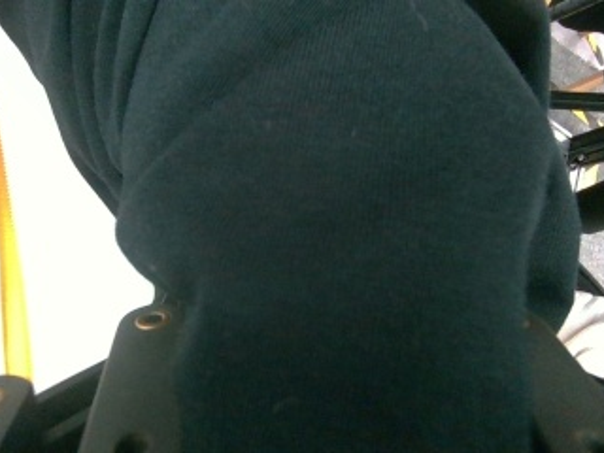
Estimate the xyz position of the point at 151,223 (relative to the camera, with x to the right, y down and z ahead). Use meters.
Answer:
(-0.027, -0.001, 0.073)

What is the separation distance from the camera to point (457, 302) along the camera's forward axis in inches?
2.44

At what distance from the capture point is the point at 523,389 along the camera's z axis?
2.50 inches

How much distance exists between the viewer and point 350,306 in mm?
62

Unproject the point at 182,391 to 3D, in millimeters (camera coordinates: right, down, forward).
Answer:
(-20, 28, 67)

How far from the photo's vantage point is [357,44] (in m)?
0.067

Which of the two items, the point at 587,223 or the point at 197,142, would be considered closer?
the point at 197,142

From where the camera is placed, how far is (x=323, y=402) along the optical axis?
0.062 metres

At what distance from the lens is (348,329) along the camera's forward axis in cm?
6.2

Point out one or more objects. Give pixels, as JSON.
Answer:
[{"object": "orange zipper strip", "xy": [0, 246]}]

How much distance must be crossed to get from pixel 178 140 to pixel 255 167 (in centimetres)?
1.7

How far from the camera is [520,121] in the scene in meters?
0.068

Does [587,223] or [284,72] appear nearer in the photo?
[284,72]

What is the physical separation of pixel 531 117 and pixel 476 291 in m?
0.030

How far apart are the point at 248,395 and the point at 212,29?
63mm

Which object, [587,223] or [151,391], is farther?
[587,223]

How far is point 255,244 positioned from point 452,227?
0.030 metres

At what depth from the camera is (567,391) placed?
0.231ft
